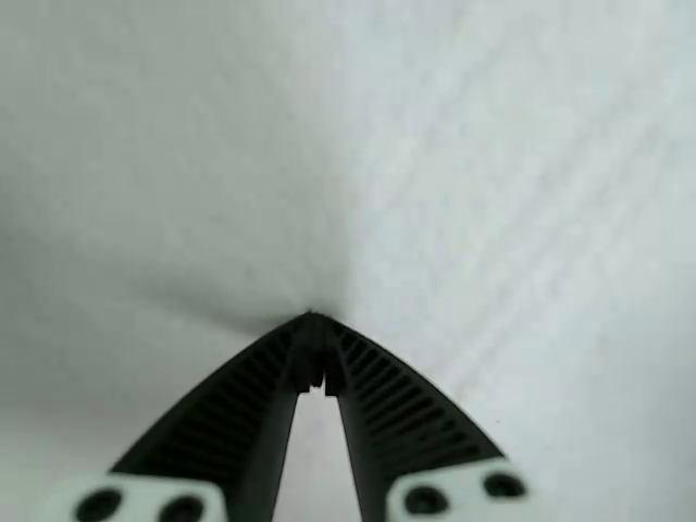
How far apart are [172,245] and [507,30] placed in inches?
3.72

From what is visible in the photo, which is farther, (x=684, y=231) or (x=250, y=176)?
(x=684, y=231)

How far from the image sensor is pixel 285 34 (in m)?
0.102

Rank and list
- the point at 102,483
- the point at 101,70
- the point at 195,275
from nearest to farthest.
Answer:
the point at 102,483
the point at 101,70
the point at 195,275

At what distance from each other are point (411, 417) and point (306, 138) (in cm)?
6.6

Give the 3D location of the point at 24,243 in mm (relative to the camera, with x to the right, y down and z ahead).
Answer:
(-79, -4, 121)

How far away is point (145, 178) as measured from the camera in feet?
0.379

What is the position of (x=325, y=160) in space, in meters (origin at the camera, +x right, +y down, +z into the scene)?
(-0.005, -0.024, 0.118)

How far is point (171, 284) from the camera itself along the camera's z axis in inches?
5.25

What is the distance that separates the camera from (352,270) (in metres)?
0.139

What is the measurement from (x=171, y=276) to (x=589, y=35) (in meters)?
0.118

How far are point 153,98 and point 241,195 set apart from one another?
2.9 centimetres

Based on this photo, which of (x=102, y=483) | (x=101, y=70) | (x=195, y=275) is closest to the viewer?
(x=102, y=483)

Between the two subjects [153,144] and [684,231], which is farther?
[684,231]

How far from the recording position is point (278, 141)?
0.374 feet

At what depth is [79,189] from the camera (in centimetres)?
11.5

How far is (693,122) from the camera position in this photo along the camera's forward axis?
0.421 feet

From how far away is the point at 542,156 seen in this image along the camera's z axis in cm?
12.7

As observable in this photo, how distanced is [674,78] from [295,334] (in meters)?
0.113

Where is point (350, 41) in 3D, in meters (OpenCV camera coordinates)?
(0.001, -0.046, 0.105)

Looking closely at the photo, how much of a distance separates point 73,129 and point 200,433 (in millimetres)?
71

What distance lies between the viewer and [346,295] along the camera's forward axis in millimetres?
143
